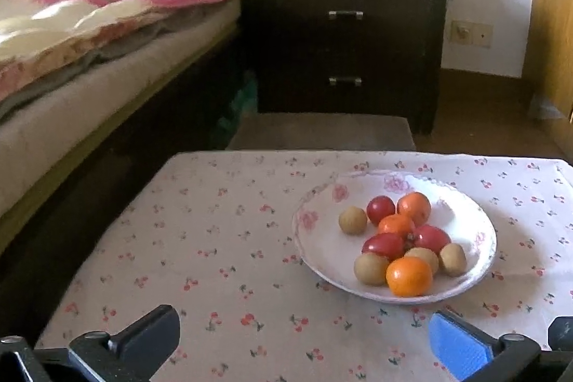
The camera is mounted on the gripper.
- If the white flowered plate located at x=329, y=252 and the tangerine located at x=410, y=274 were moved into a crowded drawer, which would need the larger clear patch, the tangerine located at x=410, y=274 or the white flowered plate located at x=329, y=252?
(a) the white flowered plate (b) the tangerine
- a
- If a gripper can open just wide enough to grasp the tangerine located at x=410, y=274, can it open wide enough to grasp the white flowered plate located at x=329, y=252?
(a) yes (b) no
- b
